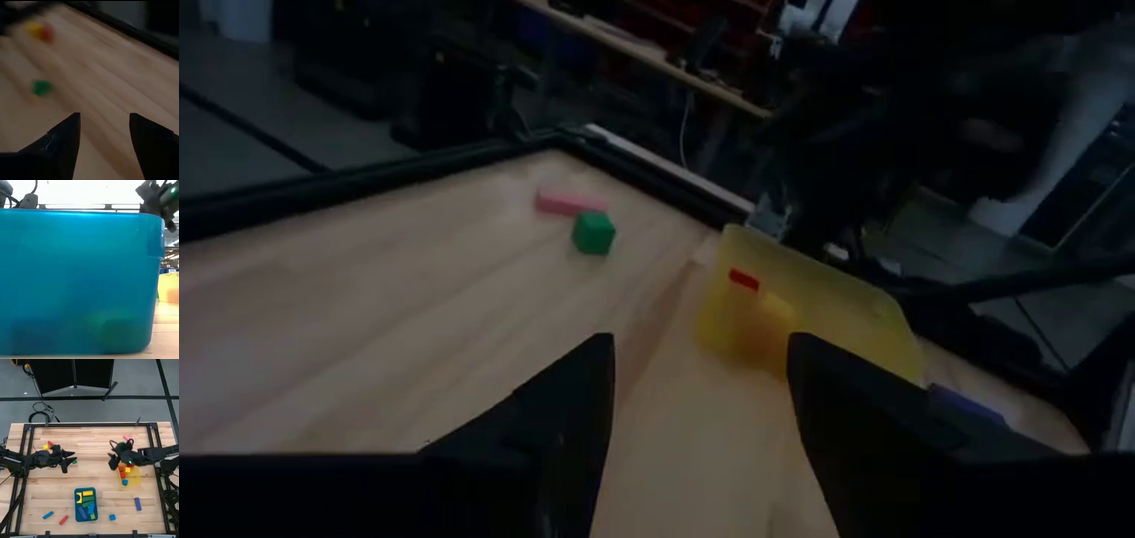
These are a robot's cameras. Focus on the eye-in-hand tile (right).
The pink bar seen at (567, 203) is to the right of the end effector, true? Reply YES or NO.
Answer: NO
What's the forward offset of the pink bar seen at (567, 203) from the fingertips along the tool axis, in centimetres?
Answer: In the pointing direction, the distance still to close between the jaws and the pink bar seen at (567, 203) is 41cm.
